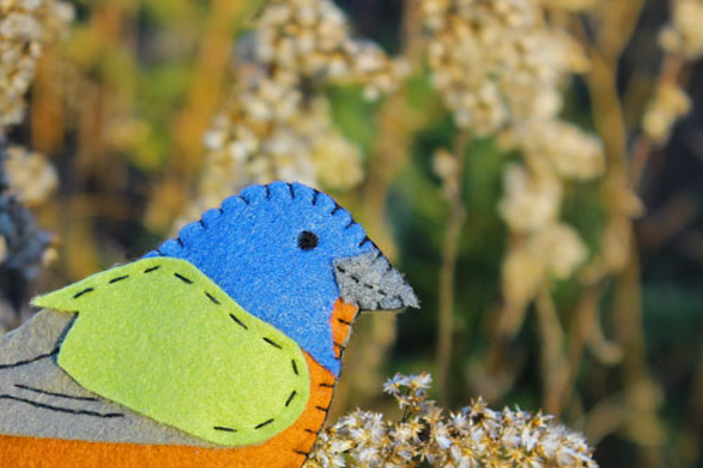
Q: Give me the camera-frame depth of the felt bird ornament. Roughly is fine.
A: 22 cm
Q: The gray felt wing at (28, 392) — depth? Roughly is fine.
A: 22 cm
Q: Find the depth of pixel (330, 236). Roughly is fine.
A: 23 cm
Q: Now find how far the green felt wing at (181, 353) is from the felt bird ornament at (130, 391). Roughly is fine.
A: 1 cm
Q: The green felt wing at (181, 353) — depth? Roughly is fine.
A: 22 cm
